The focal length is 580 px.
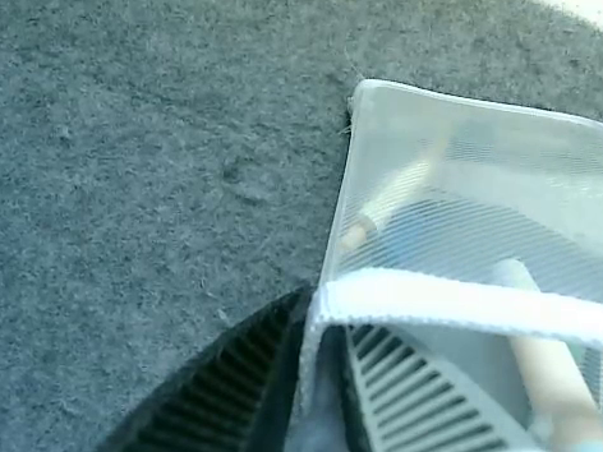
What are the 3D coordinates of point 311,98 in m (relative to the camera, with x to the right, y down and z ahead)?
(0.005, -0.064, 0.289)

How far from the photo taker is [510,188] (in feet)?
0.869

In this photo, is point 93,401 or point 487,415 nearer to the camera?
point 487,415

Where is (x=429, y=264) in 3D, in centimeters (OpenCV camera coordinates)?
(5.8, 1.8, 25.8)

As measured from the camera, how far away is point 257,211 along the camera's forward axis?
0.926 ft

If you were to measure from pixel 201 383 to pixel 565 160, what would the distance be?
22.2 centimetres

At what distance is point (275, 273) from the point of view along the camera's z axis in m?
0.278

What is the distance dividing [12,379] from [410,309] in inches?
8.97

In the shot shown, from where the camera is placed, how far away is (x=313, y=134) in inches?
11.30

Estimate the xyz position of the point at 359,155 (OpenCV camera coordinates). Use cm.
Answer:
(2.8, -3.4, 27.7)

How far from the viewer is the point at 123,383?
10.75 inches

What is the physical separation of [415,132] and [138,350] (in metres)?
0.165

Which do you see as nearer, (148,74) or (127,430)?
(127,430)

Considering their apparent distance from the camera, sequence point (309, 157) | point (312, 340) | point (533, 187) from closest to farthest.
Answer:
point (312, 340), point (533, 187), point (309, 157)

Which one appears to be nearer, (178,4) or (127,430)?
(127,430)

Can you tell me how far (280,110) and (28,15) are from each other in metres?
0.134

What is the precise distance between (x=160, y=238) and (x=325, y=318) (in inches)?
7.12

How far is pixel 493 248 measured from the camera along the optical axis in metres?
0.260

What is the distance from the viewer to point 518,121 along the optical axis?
0.276m

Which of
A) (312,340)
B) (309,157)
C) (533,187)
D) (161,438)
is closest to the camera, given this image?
(161,438)

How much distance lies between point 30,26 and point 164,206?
0.374 ft

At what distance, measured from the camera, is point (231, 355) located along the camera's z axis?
0.372 ft

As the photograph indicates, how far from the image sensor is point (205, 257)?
28.0 centimetres
